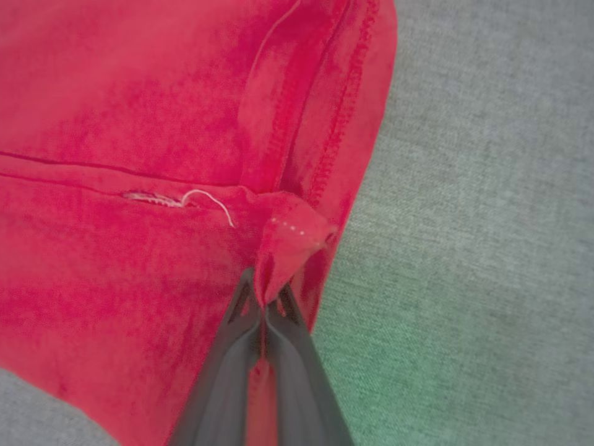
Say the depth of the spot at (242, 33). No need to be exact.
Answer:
That's 11cm.
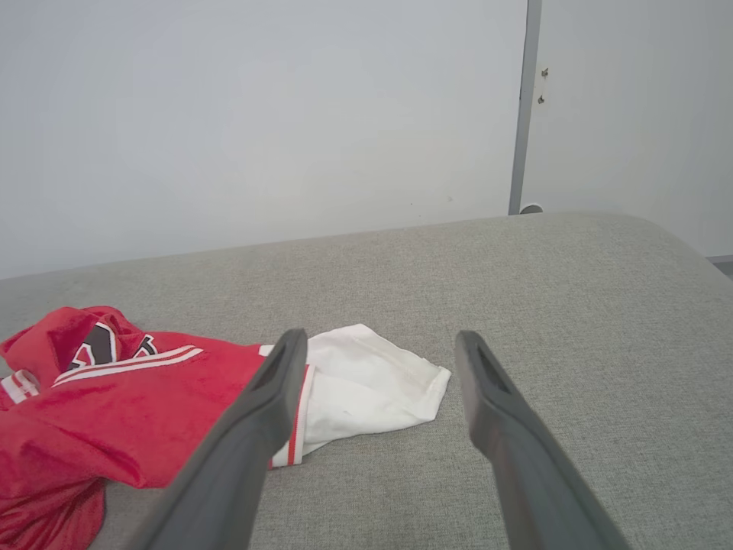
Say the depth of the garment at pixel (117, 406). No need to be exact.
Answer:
That's 23cm.
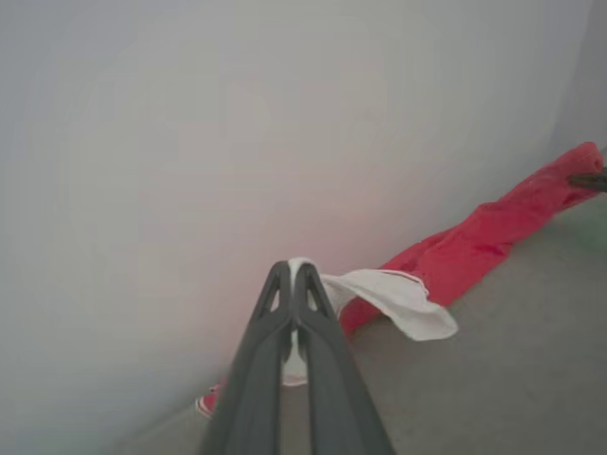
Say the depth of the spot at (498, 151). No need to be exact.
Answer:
That's 39cm.
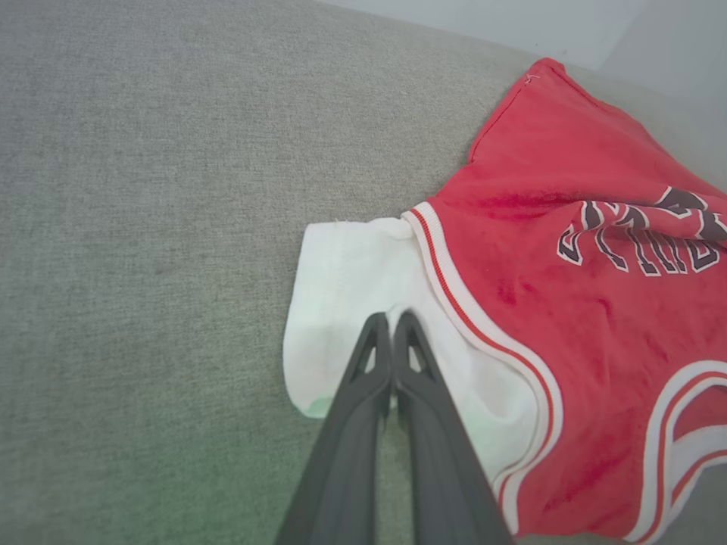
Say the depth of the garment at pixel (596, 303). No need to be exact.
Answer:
That's 17cm.
